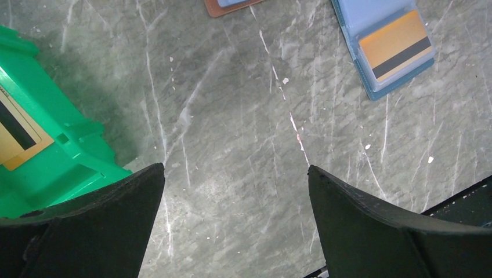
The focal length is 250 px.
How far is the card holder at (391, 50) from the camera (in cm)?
30.4
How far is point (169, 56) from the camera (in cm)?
26.0
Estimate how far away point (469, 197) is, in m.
0.38
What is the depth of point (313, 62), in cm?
29.3
